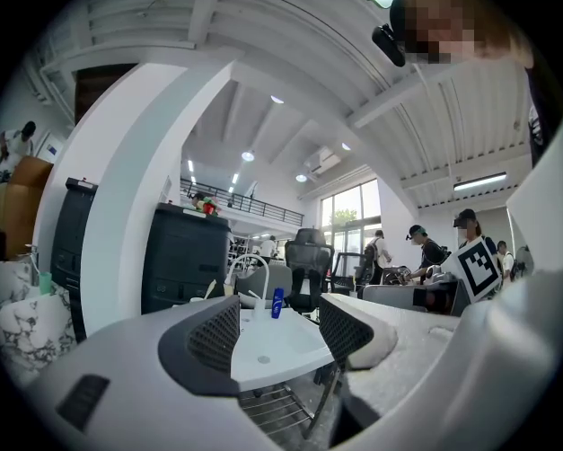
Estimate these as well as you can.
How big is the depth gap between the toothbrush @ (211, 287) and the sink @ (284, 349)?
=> 5.6 in
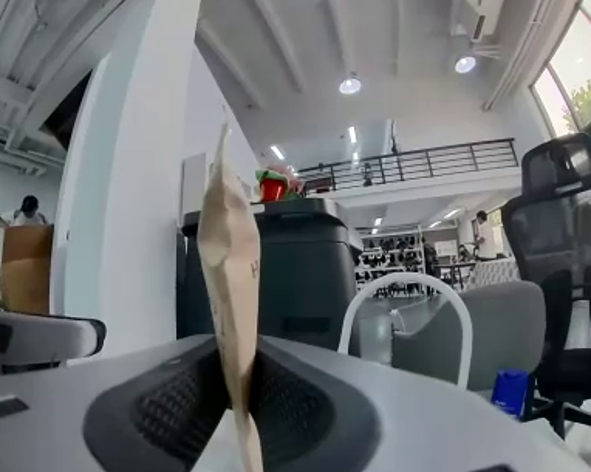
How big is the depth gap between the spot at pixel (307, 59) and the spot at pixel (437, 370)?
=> 162.9 in
